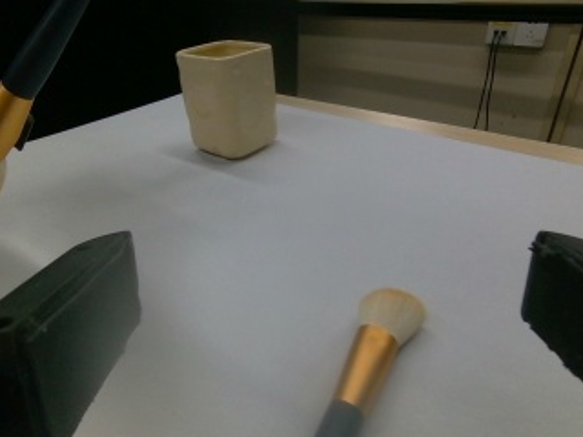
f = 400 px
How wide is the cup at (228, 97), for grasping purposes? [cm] 9.8 cm.
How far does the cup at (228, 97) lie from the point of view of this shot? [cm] 39.4 cm.
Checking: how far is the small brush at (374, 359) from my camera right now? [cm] 19.5 cm.
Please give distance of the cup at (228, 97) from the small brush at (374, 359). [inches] 11.6 in.
